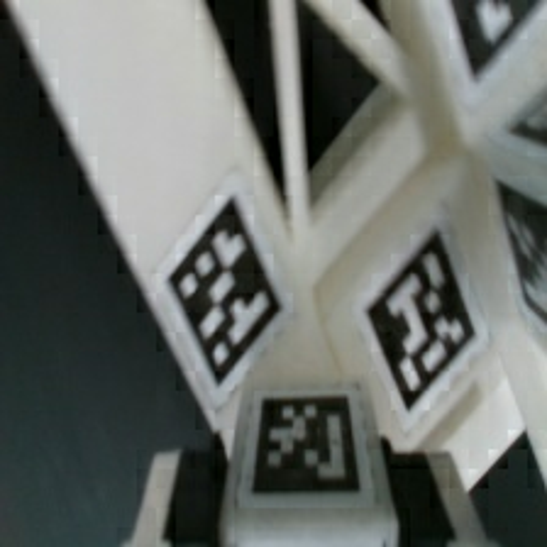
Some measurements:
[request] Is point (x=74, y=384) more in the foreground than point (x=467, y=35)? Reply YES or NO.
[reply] NO
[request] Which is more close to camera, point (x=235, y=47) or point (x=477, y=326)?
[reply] Point (x=477, y=326)
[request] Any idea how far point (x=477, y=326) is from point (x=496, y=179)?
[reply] Roughly 2.3 cm
